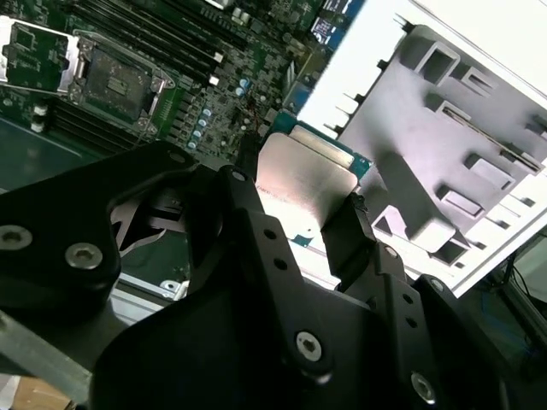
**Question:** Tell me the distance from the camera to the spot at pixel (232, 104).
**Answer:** It's about 0.349 meters away.

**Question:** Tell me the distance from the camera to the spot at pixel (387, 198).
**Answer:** It's about 0.387 meters away.

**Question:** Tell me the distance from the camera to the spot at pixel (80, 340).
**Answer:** It's about 0.059 meters away.

